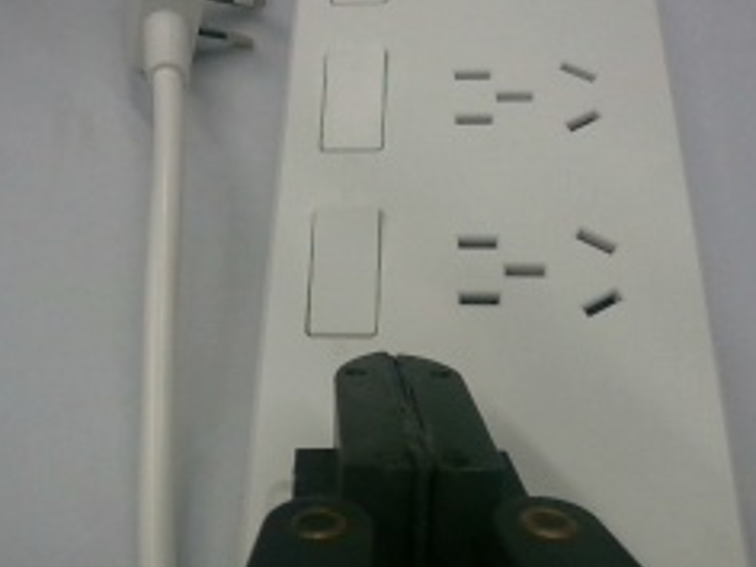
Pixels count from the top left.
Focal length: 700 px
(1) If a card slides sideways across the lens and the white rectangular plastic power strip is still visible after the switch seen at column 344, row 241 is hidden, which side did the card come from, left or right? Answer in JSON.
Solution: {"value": "left"}
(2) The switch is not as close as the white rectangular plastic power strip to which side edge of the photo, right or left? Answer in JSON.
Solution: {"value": "right"}
